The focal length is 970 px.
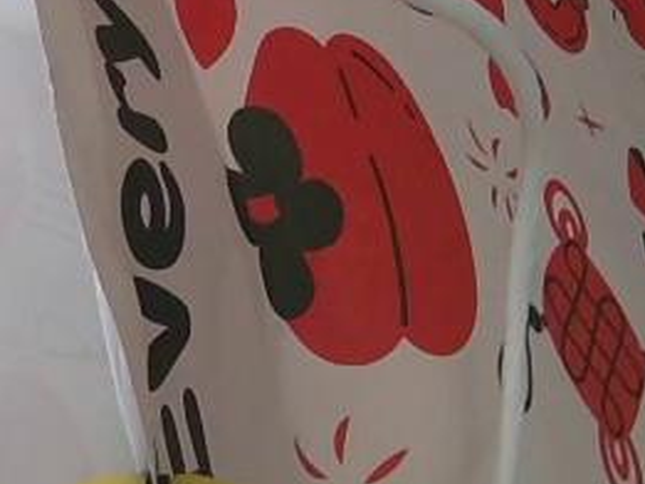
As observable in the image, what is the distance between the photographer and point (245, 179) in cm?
12.8

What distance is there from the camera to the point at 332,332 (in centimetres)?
13.3

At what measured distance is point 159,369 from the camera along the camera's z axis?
0.095 m

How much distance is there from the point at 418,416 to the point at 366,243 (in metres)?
0.025

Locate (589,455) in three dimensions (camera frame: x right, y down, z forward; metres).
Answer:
(0.045, 0.036, 0.180)

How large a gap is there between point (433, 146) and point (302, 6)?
34 mm

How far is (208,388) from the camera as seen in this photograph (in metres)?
0.104

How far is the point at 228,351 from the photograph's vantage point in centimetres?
11.0

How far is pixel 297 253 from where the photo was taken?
13.2 centimetres

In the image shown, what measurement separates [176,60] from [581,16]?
148mm

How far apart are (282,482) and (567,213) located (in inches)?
3.97

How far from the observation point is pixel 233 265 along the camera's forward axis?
4.61 inches

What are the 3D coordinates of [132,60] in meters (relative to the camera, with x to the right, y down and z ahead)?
(-0.021, -0.020, 0.104)

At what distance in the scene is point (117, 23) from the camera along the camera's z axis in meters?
0.103

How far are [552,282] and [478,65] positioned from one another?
42 millimetres

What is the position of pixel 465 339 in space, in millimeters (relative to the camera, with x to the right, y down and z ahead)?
(21, 15, 155)

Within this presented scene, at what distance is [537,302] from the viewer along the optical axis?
0.583ft

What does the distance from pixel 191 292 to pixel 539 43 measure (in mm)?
132
